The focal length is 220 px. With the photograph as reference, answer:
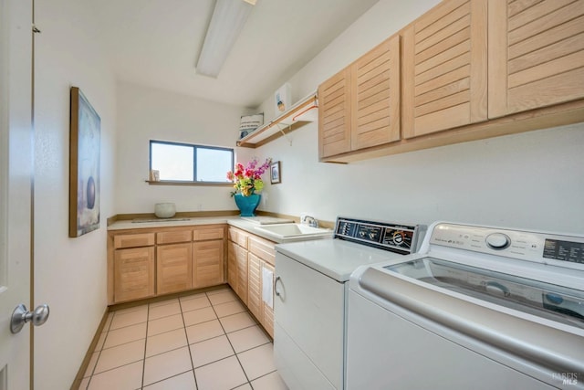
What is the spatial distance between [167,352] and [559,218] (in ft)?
8.37

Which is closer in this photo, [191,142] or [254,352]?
[254,352]

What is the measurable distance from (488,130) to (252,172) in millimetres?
2566

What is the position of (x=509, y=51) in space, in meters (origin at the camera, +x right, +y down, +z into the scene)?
(0.78, -0.52, 0.79)

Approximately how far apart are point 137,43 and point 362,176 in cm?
247

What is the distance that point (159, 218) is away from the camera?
9.95 feet

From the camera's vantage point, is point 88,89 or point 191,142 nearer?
point 88,89

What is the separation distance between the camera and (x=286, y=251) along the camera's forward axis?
4.38 feet

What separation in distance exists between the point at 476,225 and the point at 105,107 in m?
3.14

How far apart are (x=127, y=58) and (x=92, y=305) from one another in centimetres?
244

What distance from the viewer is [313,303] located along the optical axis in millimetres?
1116

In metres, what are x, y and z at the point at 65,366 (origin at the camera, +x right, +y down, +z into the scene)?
(-1.29, 0.97, 1.25)

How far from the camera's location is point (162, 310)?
2430 millimetres

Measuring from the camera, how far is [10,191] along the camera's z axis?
56 centimetres

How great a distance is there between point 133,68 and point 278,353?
3.26 m

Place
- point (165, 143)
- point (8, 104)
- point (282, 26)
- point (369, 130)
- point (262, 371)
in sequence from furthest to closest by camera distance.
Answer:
point (165, 143) > point (282, 26) > point (262, 371) > point (369, 130) > point (8, 104)

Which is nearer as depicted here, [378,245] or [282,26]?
[378,245]

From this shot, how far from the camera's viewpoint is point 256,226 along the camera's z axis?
226 centimetres

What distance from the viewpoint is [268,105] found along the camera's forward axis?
10.9 feet

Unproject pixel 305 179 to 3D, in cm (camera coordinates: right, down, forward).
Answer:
(15, -17, 244)

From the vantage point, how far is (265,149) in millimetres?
3352

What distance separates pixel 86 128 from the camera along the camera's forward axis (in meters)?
1.54

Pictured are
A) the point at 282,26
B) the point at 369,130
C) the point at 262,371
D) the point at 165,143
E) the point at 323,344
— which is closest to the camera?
the point at 323,344
